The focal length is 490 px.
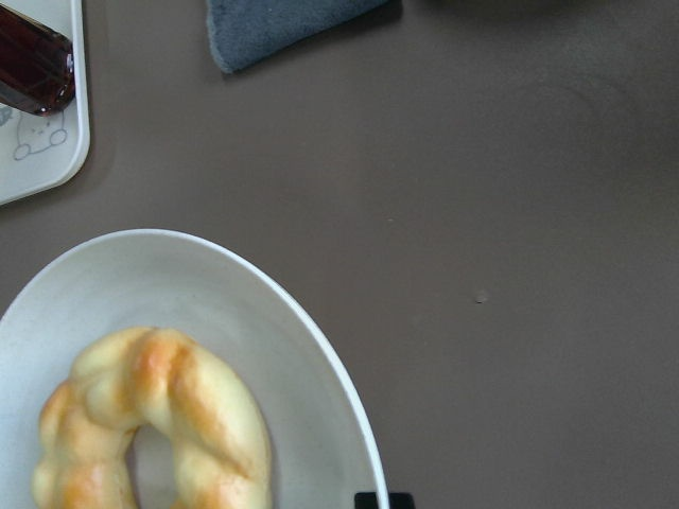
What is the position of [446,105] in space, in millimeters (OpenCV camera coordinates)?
(56, -79, 261)

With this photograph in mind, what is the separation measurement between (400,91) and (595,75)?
3.81 inches

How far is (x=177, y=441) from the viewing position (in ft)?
0.598

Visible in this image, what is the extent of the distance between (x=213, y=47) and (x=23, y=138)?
0.612 ft

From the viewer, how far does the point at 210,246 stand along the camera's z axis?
0.184 metres

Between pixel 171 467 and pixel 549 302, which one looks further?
pixel 549 302

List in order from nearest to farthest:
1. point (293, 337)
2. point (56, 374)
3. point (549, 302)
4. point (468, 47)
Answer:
point (293, 337), point (56, 374), point (549, 302), point (468, 47)

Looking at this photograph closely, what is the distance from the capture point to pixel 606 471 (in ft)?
0.712

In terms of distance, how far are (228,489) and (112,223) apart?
236mm

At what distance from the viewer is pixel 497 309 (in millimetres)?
242

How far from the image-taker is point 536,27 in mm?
248

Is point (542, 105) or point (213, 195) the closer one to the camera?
point (542, 105)

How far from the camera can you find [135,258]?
0.653 feet

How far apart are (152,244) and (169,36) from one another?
0.213 metres

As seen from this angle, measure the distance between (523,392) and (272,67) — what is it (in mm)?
236

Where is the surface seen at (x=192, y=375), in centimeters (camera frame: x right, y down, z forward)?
(-5.4, 4.5, 18.0)

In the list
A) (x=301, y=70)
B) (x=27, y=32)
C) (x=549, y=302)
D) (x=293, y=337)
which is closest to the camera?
(x=293, y=337)

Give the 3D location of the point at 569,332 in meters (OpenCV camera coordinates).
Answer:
(0.107, 0.037, 0.229)

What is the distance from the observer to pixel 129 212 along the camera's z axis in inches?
13.35

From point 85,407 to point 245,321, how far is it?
7.3 centimetres

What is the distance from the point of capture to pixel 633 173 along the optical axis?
0.738ft

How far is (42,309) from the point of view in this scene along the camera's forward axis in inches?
8.10

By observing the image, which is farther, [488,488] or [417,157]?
[417,157]
